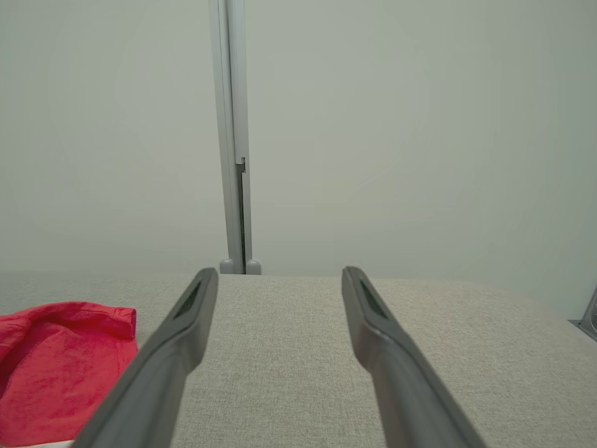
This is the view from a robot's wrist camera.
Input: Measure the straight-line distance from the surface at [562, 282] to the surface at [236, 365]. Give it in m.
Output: Somewhere around 0.931 m.
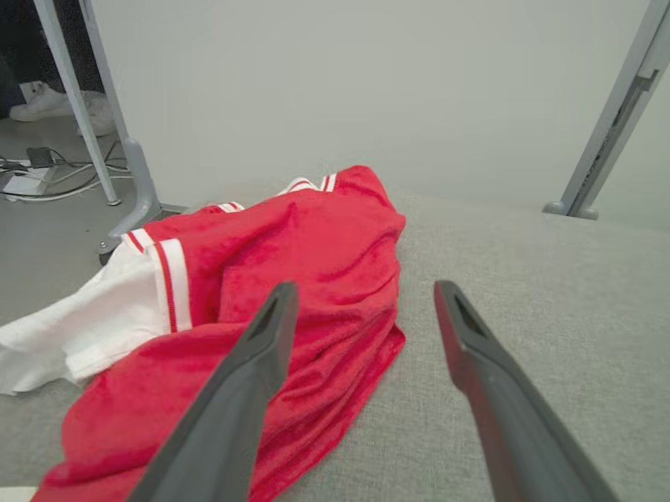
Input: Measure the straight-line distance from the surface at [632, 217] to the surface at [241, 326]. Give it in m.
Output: Somewhere around 0.829 m.
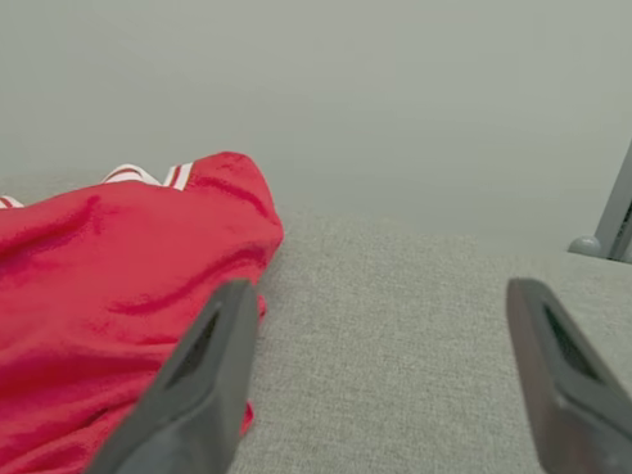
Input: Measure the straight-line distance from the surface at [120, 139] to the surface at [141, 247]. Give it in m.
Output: Somewhere around 0.587 m.
